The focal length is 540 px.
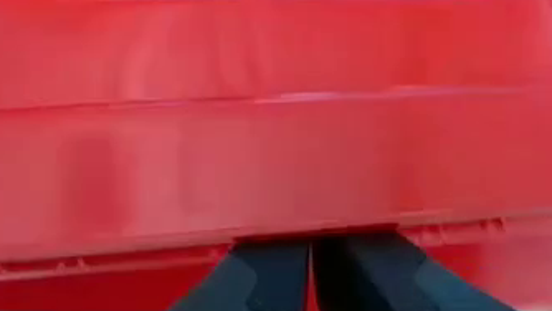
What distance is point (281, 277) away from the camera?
0.230ft

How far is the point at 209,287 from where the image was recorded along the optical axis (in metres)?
0.067

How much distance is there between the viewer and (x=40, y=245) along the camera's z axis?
0.211 ft

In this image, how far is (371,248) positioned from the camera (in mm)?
80

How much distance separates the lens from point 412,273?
7.2 centimetres

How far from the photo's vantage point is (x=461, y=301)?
65 mm
